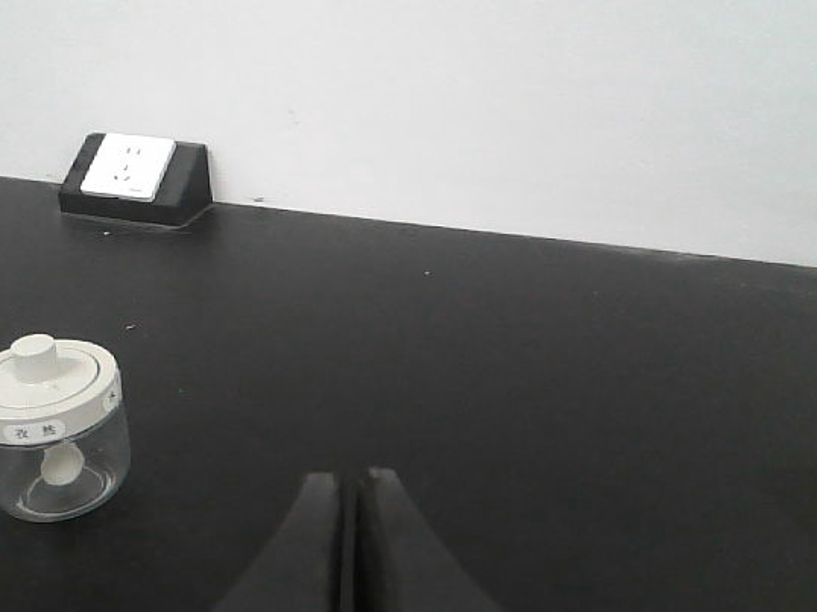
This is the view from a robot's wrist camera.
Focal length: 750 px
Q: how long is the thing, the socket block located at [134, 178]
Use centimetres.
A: 15.4
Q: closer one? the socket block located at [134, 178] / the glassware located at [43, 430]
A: glassware
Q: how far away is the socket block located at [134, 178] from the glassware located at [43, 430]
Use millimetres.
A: 505
